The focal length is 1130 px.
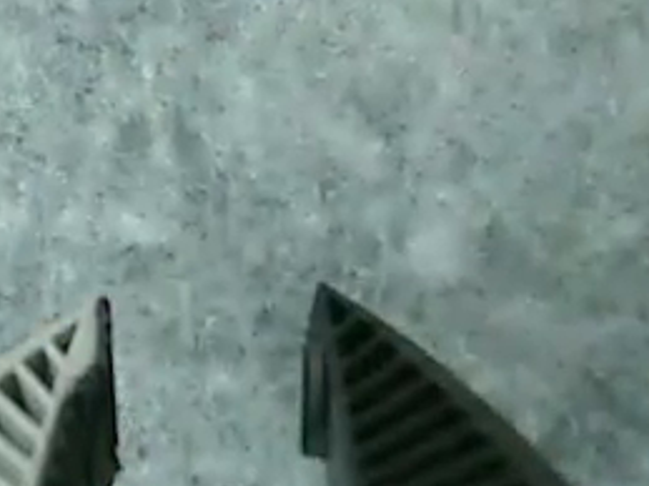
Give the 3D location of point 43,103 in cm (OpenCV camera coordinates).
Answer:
(-4.4, -2.2, 17.3)

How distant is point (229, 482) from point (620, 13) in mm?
90

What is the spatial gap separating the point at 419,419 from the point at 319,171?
2.59 inches

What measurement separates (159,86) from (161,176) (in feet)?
0.047

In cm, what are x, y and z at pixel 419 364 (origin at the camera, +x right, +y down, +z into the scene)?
(1.0, 1.3, 11.9)

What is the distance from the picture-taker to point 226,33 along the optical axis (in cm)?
17.3

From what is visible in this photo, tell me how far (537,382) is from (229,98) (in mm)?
62

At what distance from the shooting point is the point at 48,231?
0.171 metres

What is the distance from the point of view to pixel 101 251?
0.557 feet

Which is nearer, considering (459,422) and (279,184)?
(459,422)

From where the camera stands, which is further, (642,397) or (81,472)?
(642,397)

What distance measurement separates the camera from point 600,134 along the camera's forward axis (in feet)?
0.555

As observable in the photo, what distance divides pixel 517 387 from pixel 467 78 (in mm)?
46

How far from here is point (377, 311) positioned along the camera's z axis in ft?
0.548

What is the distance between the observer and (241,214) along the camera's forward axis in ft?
0.557

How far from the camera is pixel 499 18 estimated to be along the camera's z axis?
17.2 cm

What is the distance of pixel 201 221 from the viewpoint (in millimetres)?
170

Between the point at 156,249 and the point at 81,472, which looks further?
the point at 156,249

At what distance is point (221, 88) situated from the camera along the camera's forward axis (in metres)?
0.172

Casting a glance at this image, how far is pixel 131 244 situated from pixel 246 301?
0.020 metres

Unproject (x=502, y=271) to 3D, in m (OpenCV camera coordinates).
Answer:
(0.026, 0.004, 0.167)
